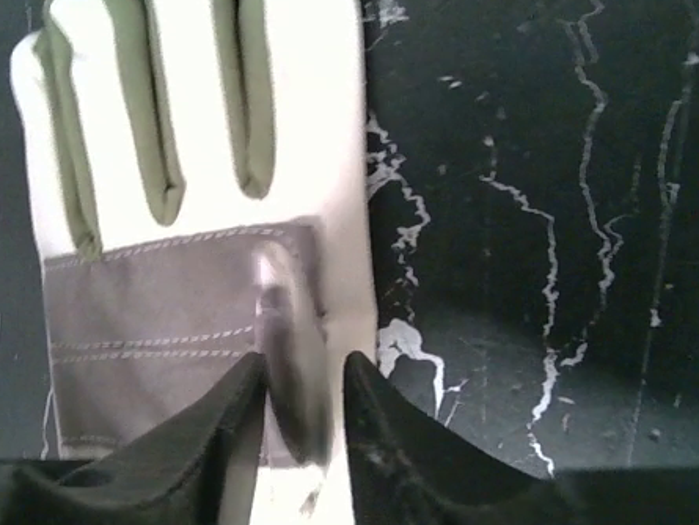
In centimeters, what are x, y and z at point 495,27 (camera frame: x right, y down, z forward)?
(3.7, -6.0, 16.1)

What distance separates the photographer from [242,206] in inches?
7.19

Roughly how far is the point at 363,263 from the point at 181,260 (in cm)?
6.1

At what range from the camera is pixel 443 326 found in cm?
17.0

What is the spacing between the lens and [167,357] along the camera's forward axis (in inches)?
7.85

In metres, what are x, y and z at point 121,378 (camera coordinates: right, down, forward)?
(-0.079, 0.040, 0.209)

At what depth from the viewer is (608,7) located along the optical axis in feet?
0.49

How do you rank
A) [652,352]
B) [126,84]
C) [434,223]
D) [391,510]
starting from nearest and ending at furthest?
[391,510] → [652,352] → [434,223] → [126,84]

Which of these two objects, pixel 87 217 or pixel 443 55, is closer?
pixel 443 55

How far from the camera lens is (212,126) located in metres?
0.18

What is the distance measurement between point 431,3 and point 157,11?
0.08m

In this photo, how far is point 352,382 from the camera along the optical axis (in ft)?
0.42

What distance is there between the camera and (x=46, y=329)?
0.24 m

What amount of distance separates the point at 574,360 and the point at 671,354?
22 millimetres

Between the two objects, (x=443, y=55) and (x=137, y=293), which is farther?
(x=137, y=293)

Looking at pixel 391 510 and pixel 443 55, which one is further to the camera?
pixel 443 55

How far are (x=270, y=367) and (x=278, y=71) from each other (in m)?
0.08

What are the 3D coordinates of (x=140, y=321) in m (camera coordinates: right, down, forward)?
(-0.070, 0.020, 0.203)

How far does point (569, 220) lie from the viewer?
0.510 feet

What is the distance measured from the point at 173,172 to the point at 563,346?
12.5 centimetres

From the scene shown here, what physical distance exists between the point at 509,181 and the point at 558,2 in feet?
0.14

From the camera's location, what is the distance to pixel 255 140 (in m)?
0.18

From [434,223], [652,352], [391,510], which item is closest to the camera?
[391,510]
